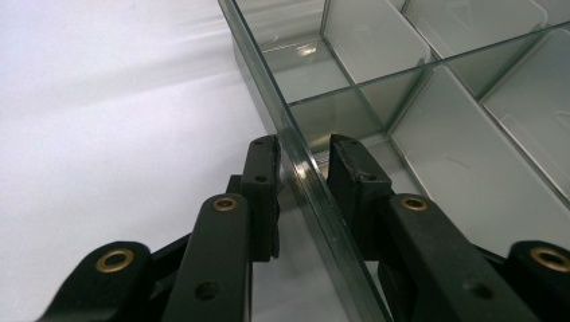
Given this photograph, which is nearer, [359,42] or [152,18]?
[359,42]

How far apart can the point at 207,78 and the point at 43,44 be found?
83mm

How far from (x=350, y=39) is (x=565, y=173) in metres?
0.097

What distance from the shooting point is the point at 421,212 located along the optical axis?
0.062 meters

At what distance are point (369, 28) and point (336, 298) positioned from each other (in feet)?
0.325

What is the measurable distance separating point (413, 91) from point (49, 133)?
14.1 cm

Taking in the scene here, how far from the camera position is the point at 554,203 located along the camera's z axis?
67mm

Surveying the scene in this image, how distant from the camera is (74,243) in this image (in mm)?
99

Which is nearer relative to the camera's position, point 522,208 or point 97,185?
point 522,208

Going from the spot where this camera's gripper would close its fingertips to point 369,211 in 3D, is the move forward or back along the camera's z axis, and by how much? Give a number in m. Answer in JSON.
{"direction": "back", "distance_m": 0.042}

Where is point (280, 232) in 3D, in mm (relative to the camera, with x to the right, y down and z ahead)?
(-1, 26, 104)

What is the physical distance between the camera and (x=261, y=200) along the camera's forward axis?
7.0 centimetres

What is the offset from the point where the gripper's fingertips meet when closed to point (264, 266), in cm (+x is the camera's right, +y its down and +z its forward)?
(-1.7, 2.9, -1.4)

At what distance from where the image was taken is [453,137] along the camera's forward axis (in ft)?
0.291

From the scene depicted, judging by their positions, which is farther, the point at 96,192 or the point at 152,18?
the point at 152,18

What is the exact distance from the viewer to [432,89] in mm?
91

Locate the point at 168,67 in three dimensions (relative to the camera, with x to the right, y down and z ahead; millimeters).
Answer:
(-55, -44, 138)

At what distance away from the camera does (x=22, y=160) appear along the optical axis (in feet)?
0.368

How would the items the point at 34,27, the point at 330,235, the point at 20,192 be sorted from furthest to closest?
the point at 34,27, the point at 20,192, the point at 330,235

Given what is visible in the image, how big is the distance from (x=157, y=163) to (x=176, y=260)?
6.1 cm

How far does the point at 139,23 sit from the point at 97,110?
5.7cm

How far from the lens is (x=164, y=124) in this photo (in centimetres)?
12.3

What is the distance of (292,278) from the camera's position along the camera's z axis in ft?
0.319

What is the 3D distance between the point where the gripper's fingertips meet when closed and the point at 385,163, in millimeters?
31

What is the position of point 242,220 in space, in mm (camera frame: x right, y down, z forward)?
(-9, 13, 61)

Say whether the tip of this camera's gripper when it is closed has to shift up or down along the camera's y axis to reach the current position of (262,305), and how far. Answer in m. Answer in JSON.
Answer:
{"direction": "down", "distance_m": 0.040}

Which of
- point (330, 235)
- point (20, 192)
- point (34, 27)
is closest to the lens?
point (330, 235)
